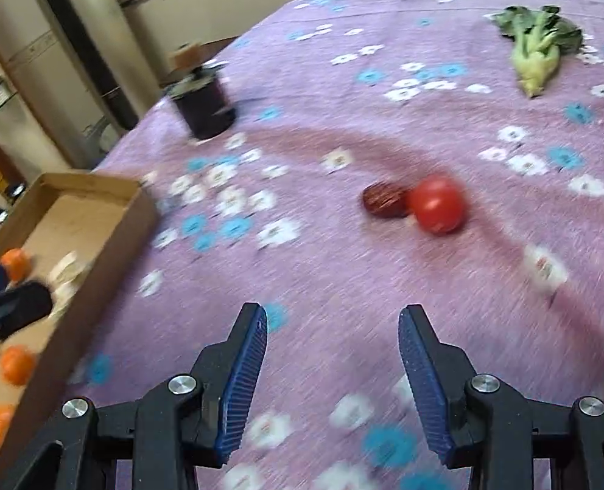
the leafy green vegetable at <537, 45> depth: 9 inches
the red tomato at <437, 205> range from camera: 7 inches
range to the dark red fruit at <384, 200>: 8 inches
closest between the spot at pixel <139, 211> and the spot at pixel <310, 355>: the spot at pixel <310, 355>
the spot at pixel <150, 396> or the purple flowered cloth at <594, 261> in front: the spot at pixel <150, 396>
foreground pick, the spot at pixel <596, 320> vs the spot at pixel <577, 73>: the spot at pixel <596, 320>
